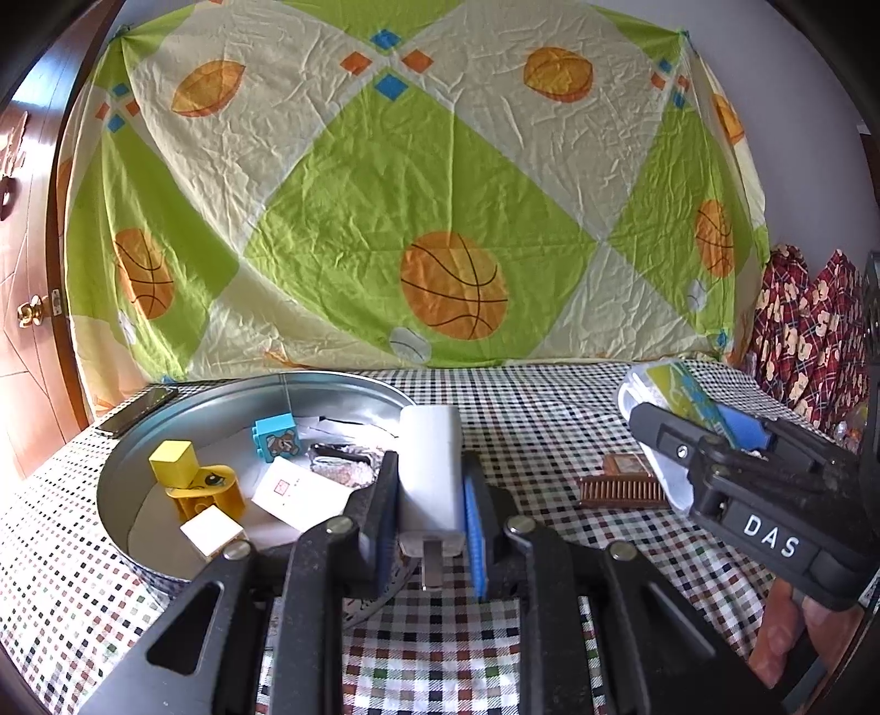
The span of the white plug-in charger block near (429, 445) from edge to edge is 2 centimeters.
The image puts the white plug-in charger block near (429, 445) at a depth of 11 centimeters.
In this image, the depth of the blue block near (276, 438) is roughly 28 centimeters.
